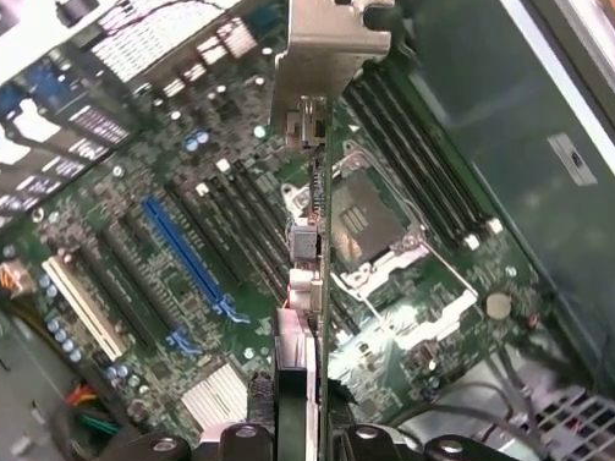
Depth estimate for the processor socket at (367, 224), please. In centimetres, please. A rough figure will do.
around 36 cm
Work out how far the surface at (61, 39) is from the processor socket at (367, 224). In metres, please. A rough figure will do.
around 0.23 m
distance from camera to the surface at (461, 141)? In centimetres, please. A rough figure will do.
around 35 cm
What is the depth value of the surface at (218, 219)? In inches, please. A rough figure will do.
around 14 in
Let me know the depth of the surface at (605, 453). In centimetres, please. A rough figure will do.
around 31 cm
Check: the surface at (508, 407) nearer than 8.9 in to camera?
no
